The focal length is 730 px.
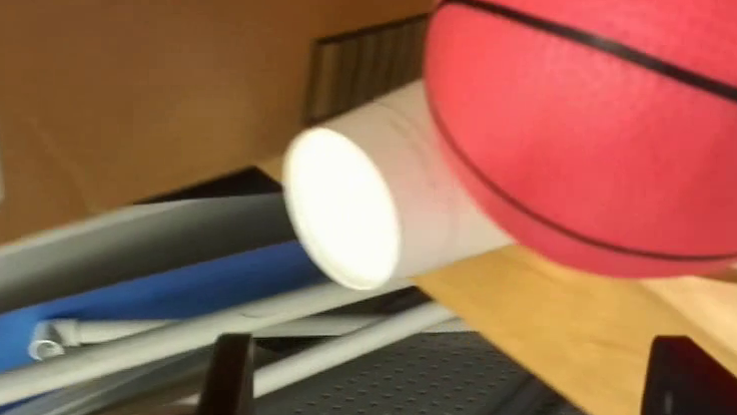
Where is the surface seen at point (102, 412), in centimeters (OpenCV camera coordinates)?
(-41.3, 31.8, 109.6)

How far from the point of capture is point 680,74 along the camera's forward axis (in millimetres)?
179

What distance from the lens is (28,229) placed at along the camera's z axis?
0.23 m

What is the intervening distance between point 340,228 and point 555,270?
0.12 meters

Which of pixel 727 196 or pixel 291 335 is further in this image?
pixel 291 335

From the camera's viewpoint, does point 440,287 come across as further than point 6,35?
Yes

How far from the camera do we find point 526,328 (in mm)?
362

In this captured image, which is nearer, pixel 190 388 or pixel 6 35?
pixel 6 35

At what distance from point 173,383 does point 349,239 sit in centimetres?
96.1

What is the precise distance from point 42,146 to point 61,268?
38.42 inches

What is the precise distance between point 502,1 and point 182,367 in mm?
1043

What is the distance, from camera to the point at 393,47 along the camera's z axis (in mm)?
306

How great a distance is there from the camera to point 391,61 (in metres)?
0.31

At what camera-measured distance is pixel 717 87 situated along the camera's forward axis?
0.585 feet

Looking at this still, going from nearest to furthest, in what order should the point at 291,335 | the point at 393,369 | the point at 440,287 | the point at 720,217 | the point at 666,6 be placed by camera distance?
1. the point at 666,6
2. the point at 720,217
3. the point at 440,287
4. the point at 291,335
5. the point at 393,369

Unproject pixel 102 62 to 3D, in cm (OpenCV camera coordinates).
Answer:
(-8.0, -4.3, 21.9)

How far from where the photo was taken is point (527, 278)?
35.1 centimetres

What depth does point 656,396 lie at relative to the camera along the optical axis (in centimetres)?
15.8

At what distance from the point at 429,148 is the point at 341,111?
0.205 ft

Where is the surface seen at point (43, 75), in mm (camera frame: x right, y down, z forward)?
(-93, -38, 208)

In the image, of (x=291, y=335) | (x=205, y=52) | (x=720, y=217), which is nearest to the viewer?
(x=720, y=217)

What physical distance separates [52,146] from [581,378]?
25.2 cm

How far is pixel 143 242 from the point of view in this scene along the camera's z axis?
3.854 feet
